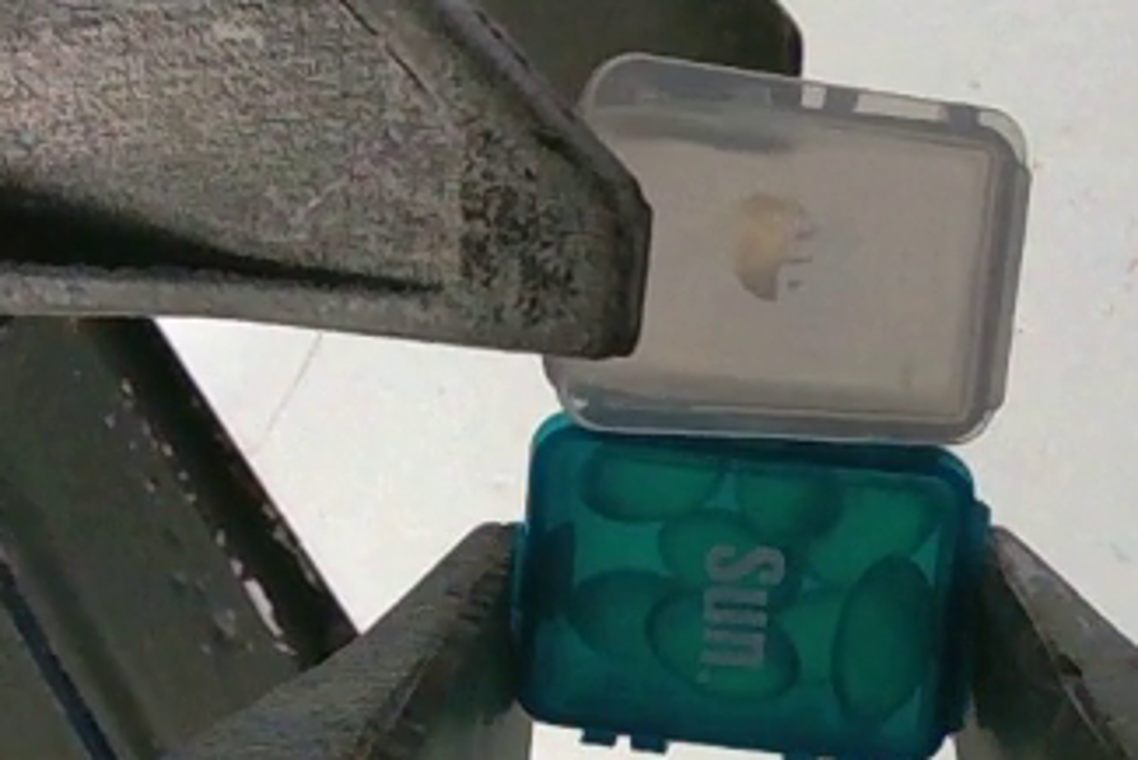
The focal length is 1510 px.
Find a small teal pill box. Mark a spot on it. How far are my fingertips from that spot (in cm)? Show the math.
Where the fingertips would meet: at (749, 554), depth ≈ 14.9 cm
Small teal pill box: at (747, 569), depth ≈ 12.8 cm
Ahead = object depth - fingertip depth = 12.8 - 14.9 = -2.1 cm
Right of the fingertips ≈ 0.0 cm
Down from the fingertips ≈ -0.1 cm
Total distance = √(ahead² + right² + down²) = √((-2.1)² + 0.0² + (-0.1)²) = 2.1 cm
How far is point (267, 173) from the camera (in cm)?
10.6
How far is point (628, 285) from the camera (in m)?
0.110
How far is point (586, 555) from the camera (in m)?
0.128
